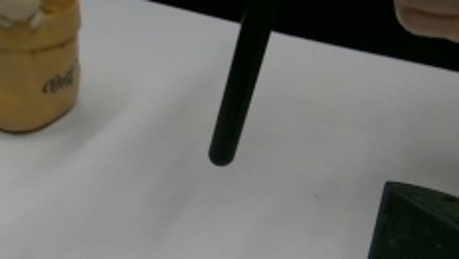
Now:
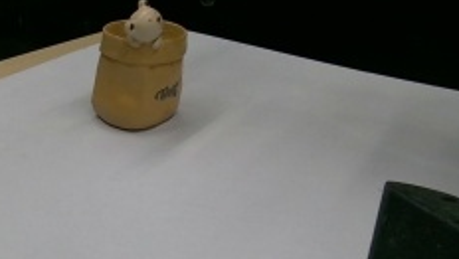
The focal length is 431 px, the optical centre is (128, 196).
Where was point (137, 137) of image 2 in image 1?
[27, 140]
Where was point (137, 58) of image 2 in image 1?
[12, 41]
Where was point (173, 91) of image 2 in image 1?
[67, 80]
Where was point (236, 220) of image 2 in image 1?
out of view
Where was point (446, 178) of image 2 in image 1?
[386, 173]
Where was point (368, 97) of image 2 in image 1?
[300, 68]
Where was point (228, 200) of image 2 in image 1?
[137, 230]
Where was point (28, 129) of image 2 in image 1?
out of view
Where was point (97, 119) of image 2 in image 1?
out of view
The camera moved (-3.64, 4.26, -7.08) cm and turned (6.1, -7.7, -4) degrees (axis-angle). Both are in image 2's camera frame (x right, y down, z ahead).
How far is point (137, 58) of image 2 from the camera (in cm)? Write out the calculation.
In image 1: (12, 41)
Lens distortion: small
With the camera's turn undone = (12, 41) rotated by (-6.1, 7.7, 4) degrees = (84, 89)
Shift in x = 84 − 137 = -53 px
Pixels from centre = 84 − 128 = -44 px
Depth = (focal length × move right − pixels from centre × move ahead) ÷ shift = (431 × (-3.64) − (-44) × (-7.08)) ÷ (-53) = (-1568.84 − 311.52) ÷ (-53) = -1880.36 ÷ (-53) = 35.5 cm
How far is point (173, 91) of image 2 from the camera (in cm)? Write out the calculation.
In image 1: (67, 80)
Lens distortion: small
With the camera's turn undone = (67, 80) rotated by (-6.1, 7.7, 4) degrees = (132, 127)
Shift in x = 132 − 173 = -41 px
Pixels from centre = 132 − 128 = 4 px
Depth = (focal length × move right − pixels from centre × move ahead) ÷ shift = (431 × (-3.64) − 4 × (-7.08)) ÷ (-41) = (-1568.84 − (-28.32)) ÷ (-41) = -1540.52 ÷ (-41) = 37.6 cm
